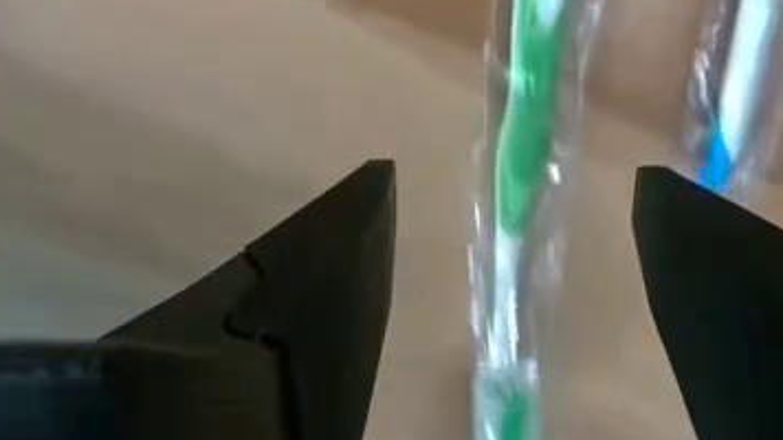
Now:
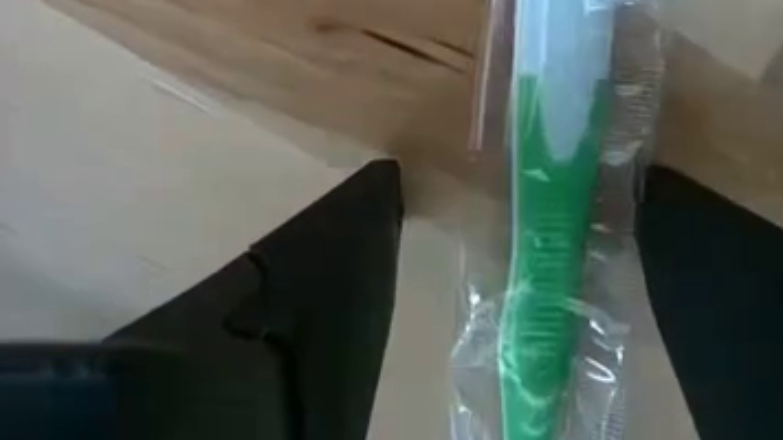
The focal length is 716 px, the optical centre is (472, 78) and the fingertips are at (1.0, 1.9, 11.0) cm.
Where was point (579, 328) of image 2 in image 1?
[550, 140]
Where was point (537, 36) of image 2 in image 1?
out of view
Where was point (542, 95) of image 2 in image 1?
out of view
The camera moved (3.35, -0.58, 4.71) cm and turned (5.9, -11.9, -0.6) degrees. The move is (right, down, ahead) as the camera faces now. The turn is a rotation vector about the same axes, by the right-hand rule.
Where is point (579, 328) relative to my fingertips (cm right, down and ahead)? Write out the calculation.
Match in image 1: (550, 140)
Lens distortion: small
Corrected for the turn = (550, 140) rotated by (-5.9, 11.9, 0.6) degrees = (708, 222)
Parallax in x = 708 - 579 = 129 px
Pixels from centre = 708 - 472 = 236 px
Depth = (focal length × move right - pixels from centre × move ahead) / parallax = (716 × 3.35 - 236 × 4.71) / 129 = (2398.6 - 1111.56) / 129 = 1287.04 / 129 = 10.0 cm
Right of the camera = (x - centre x) × depth / focal length = (579 - 472) × 10.0 / 716 = 1.5 cm
Down from the camera = (y - centre y) × depth / focal length = (328 - 78) × 10.0 / 716 = 3.5 cm
Offset = (right, down, depth) - fingertips = (1.5, 3.5, 10.0) - (1.0, 1.9, 11.0) = (0.5, 1.6, -1.0) cm
Between the fingers? maybe
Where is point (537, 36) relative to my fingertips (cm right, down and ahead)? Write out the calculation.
Match in image 1: out of view, so can't triangulate
Estimated depth ≈ 9.4 cm
Right of the camera = (x - centre x) × depth / focal length = (537 - 472) × 9.4 / 716 = 0.9 cm
Down from the camera = (y - centre y) × depth / focal length = (36 - 78) × 9.4 / 716 = -0.6 cm
Offset = (right, down, depth) - fingertips = (0.9, -0.6, 9.4) - (1.0, 1.9, 11.0) = (-0.1, -2.5, -1.6) cm
Between the fingers? no
